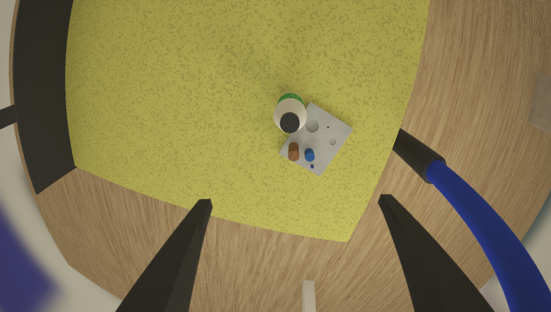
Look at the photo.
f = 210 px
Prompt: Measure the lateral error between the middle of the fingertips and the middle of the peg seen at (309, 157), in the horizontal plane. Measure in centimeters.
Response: 12

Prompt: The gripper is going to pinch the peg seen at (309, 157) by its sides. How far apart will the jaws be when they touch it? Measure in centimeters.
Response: 2

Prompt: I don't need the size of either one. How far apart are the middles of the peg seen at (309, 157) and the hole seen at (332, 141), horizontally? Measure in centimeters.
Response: 6

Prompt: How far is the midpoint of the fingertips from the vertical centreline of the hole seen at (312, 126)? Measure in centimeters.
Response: 7

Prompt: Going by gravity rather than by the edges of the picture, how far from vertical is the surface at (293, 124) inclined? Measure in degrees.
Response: 90

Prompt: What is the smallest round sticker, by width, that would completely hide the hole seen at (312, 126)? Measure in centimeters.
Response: 3

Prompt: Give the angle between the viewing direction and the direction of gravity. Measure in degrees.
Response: 24

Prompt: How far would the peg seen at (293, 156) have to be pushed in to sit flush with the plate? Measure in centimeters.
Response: 6

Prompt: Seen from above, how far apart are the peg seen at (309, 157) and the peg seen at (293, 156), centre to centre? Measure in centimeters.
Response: 4

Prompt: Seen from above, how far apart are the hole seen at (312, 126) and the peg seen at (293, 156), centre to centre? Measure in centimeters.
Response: 7

